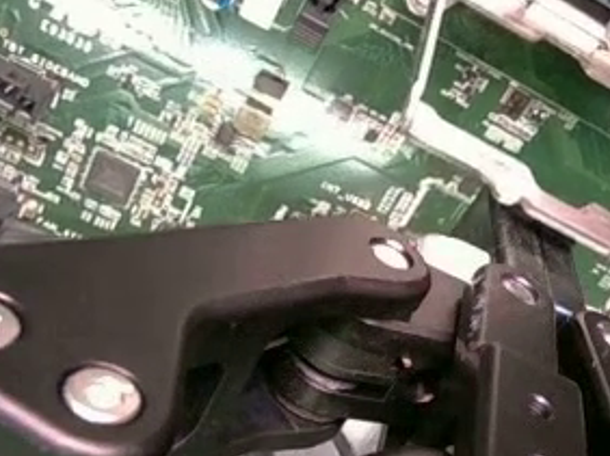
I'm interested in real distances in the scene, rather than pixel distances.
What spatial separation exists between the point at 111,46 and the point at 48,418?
0.477 feet

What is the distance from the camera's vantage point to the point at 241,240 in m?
0.102

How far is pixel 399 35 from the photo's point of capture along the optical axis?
0.627ft

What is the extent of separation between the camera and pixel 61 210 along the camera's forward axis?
8.70 inches

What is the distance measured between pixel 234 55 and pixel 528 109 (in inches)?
2.65

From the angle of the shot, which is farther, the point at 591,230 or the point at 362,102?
the point at 362,102

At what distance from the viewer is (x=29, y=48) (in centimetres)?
20.3

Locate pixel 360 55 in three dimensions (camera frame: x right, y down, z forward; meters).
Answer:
(0.013, -0.038, 0.194)

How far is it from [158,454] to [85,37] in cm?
14.7

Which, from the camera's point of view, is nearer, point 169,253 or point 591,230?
point 169,253

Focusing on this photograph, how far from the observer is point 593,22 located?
17.8 centimetres

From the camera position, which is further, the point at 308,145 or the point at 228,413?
the point at 308,145

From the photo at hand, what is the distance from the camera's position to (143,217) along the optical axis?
21.9 cm

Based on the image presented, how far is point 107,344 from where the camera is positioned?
7.7cm

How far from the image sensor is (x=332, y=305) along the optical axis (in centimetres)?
10.3

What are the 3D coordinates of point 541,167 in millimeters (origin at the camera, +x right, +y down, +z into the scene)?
(57, -15, 200)

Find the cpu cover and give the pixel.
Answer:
(567, 202)
